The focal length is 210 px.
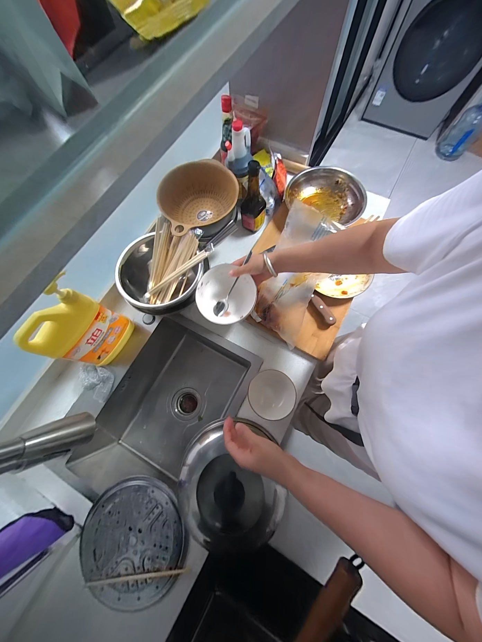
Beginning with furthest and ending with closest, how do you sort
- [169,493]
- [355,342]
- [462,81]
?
[462,81] > [169,493] > [355,342]

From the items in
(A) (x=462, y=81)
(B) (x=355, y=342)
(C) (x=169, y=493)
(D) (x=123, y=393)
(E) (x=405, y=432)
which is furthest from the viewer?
(A) (x=462, y=81)

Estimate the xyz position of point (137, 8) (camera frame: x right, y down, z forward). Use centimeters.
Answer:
(-9.5, -28.7, 18.9)

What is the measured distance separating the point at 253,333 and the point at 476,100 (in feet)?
7.501

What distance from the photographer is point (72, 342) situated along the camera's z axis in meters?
0.449

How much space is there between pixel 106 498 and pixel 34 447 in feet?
1.094

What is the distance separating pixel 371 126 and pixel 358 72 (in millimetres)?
461

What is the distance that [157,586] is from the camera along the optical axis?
451 mm

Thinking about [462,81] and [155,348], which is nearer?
[155,348]

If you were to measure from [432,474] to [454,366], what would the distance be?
9.5 cm

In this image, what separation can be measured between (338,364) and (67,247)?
18.93 inches

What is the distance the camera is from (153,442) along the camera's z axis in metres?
0.714

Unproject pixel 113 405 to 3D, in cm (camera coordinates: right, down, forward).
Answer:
(-43.8, 29.1, 71.0)

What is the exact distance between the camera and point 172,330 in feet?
2.479

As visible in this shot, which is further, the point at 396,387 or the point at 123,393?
the point at 123,393

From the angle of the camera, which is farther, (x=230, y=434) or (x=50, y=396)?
(x=50, y=396)

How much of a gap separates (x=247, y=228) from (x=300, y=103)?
1.312ft

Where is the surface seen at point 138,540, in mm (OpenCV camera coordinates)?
(-233, 498, 469)

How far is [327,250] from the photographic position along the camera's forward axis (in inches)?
15.57

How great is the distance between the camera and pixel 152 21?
0.655 ft

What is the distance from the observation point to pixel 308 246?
1.342 feet

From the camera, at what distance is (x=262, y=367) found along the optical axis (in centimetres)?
56.8

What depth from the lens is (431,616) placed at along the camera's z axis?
0.217 metres
